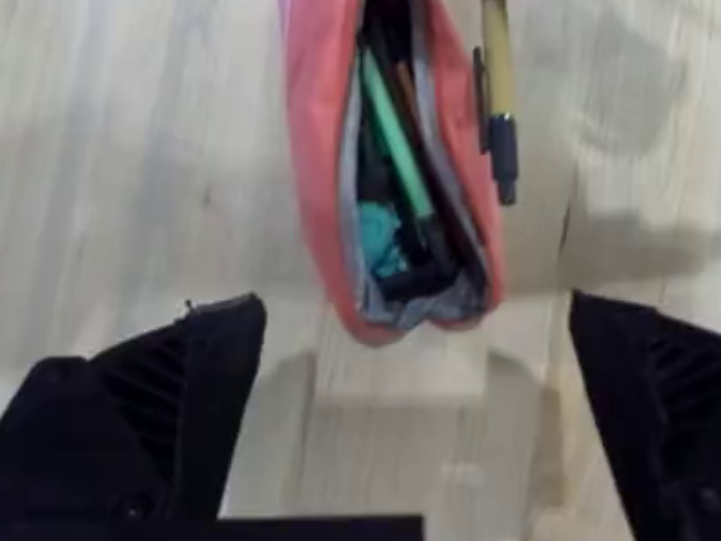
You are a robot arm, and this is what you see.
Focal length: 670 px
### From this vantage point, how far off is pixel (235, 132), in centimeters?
~39.6 centimeters

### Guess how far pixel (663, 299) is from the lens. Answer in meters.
~0.388 meters

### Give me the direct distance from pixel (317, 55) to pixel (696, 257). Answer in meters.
~0.254 meters

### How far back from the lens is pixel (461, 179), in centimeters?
~31.2 centimeters

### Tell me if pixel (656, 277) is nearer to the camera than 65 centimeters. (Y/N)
Y

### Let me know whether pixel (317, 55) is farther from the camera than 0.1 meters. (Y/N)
Y

